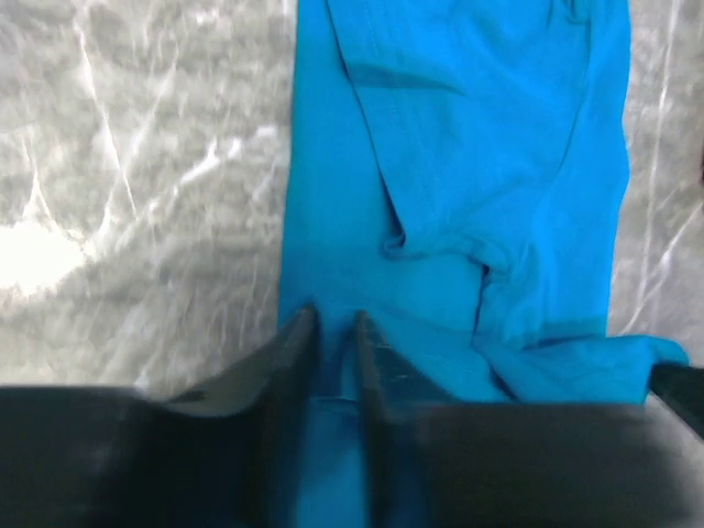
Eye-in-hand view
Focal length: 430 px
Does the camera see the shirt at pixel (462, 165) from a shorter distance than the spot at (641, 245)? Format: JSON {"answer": true}
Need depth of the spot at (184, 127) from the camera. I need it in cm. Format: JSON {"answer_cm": 15.0}
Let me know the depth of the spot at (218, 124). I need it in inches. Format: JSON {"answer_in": 6.1}
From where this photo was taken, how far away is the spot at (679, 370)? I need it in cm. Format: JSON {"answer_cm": 20.1}
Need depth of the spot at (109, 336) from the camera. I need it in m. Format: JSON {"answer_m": 0.137}
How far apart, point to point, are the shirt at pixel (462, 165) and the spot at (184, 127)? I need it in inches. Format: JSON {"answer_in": 4.5}
